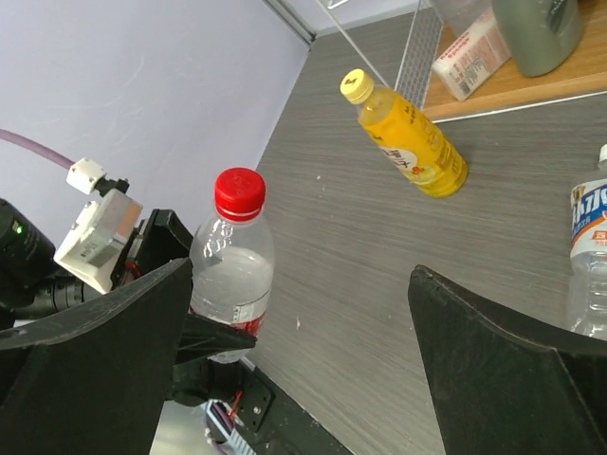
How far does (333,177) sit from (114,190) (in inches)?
18.01

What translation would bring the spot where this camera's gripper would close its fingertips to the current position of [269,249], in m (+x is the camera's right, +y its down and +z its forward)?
(-0.024, -0.001, 0.134)

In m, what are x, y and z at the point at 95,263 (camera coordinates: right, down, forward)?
(-0.141, 0.025, 0.249)

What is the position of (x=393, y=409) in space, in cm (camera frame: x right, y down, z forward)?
(10.6, 22.0, 44.6)

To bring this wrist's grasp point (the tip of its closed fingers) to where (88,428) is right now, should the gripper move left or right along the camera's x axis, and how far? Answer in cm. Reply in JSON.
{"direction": "left", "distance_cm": 4.5}

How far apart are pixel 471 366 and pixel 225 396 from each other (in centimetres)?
59.5

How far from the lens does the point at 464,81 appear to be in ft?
1.617

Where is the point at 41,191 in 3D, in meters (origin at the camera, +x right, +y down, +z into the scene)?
(-0.479, -0.066, 0.668)

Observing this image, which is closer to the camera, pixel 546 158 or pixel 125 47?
pixel 546 158

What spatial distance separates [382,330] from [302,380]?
0.153 meters

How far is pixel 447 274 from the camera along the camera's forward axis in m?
0.460

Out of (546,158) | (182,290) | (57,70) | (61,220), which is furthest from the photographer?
(61,220)

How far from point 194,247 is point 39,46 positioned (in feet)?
1.961

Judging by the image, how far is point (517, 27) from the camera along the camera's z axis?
0.401 m

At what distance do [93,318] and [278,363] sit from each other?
547 millimetres

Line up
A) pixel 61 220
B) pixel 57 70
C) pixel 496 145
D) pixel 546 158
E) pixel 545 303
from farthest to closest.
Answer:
pixel 61 220, pixel 57 70, pixel 496 145, pixel 546 158, pixel 545 303

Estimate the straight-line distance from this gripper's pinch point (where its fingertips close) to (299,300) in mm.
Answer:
478

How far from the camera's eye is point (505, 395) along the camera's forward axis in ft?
0.252

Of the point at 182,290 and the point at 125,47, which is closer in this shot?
the point at 182,290

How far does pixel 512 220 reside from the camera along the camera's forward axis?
0.429 m

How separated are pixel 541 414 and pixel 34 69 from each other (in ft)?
2.652

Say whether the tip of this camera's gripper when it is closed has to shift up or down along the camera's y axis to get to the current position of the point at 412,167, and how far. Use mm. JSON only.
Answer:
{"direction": "up", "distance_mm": 89}

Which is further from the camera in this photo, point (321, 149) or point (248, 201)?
point (321, 149)

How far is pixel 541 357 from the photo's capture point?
0.065m

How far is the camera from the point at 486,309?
0.313ft

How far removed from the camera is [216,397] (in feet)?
1.960

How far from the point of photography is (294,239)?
0.677 metres
